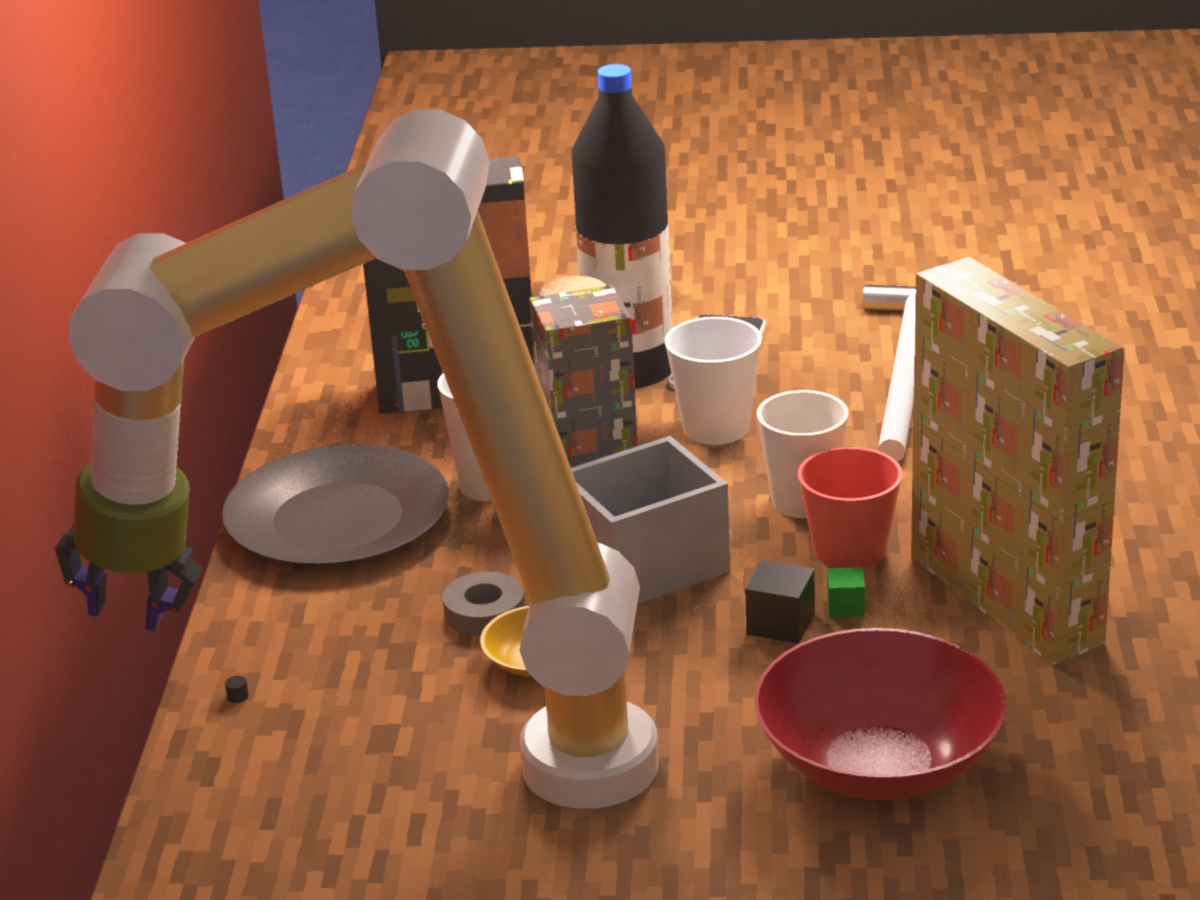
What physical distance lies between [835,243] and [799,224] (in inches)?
2.45

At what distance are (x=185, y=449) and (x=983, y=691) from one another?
3.910ft

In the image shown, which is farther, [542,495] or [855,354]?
[855,354]

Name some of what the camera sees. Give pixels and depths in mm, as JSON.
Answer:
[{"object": "cube", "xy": [845, 592], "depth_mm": 2015}]

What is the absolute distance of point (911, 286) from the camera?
2481 millimetres

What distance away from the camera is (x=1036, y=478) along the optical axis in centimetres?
189.6

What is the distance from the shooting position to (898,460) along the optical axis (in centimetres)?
223.2

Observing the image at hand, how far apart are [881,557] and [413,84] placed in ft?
4.048

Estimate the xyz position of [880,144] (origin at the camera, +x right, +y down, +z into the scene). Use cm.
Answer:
(32.6, -35.5, 285.7)

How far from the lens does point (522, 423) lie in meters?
1.690

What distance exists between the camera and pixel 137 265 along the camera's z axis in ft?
5.449

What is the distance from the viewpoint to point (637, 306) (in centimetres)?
233.7

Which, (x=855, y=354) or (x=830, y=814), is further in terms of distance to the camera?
(x=855, y=354)

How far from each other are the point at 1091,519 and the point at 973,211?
0.847 metres

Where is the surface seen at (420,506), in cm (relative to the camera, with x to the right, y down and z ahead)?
(-16.0, 5.0, 219.1)

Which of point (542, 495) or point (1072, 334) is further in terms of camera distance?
point (1072, 334)

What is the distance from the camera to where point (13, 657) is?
2130 millimetres

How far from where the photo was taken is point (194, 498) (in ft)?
9.179
